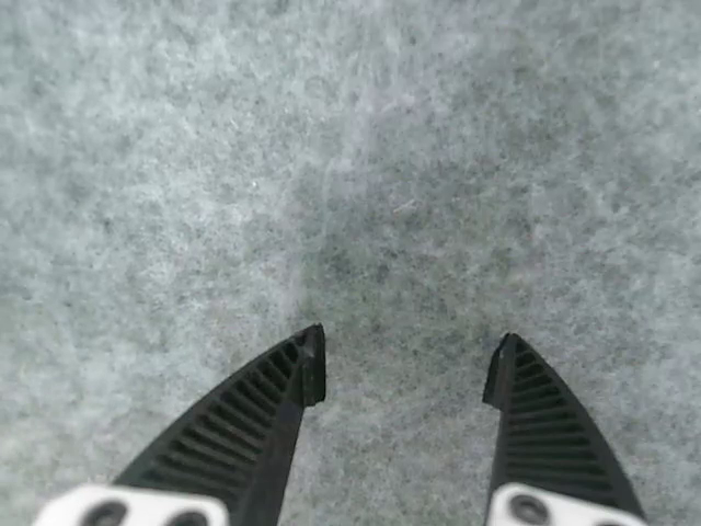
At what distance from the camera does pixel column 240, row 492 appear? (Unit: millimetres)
79 millimetres

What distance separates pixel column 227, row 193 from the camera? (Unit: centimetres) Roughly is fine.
12 centimetres

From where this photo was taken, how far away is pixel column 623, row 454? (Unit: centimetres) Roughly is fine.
13 centimetres

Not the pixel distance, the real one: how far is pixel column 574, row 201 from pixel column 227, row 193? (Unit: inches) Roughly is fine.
3 inches

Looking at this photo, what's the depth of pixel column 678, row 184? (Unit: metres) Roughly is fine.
0.12 metres

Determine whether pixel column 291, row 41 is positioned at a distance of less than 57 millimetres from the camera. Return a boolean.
False

